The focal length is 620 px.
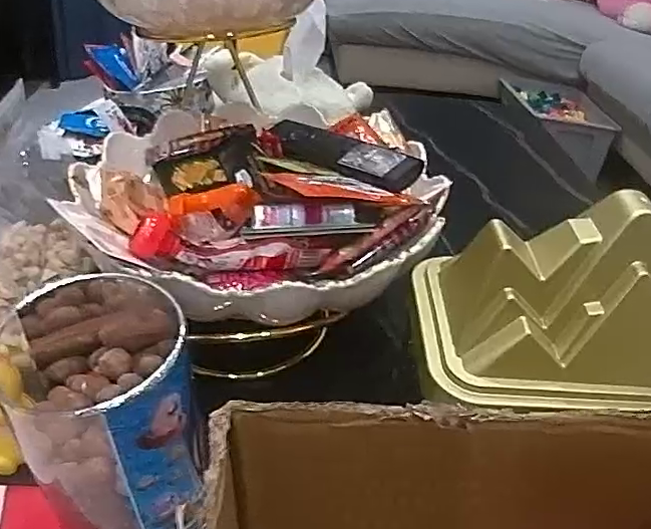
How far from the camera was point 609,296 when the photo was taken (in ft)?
0.987

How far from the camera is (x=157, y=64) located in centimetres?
78.6

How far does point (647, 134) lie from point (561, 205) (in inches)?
35.95

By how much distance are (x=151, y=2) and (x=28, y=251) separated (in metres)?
0.205

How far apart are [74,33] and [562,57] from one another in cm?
180.1

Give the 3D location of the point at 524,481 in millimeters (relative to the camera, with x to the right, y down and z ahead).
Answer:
(87, 90, 245)

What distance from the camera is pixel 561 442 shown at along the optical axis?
0.229 m

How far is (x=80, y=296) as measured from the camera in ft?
1.002

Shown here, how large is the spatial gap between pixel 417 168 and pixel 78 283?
257 millimetres

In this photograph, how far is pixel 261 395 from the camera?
430 millimetres

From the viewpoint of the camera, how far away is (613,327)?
0.299m

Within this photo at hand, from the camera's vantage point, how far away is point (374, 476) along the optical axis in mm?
239

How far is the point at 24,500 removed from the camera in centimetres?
34.1

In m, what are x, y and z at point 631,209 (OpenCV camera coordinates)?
(0.160, -0.036, 0.297)

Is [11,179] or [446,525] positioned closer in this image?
[446,525]

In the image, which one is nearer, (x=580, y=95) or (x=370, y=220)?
(x=370, y=220)

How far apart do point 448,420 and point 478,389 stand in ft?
0.278

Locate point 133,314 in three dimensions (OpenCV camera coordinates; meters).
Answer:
(-0.098, 0.024, 0.306)

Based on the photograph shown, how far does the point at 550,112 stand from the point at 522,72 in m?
0.220

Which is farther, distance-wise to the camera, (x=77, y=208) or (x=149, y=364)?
(x=77, y=208)

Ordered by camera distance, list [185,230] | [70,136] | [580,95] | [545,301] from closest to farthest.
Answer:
[545,301] < [185,230] < [70,136] < [580,95]

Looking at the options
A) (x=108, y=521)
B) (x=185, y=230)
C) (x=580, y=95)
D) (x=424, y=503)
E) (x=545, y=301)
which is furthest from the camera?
(x=580, y=95)

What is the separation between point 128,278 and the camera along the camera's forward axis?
30.4 cm
